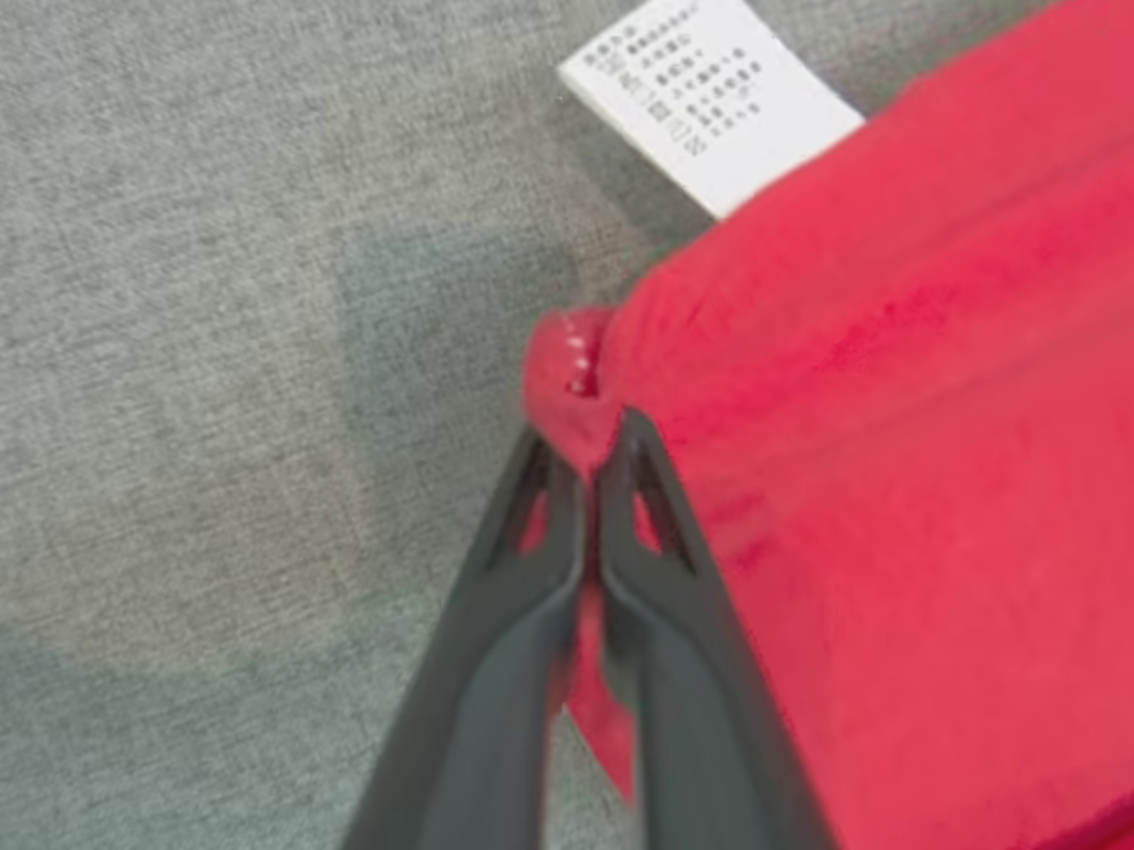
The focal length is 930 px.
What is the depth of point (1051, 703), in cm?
17.6
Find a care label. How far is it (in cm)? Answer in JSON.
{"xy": [712, 88], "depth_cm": 12.6}
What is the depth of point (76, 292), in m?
0.136
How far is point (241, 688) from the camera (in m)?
0.143
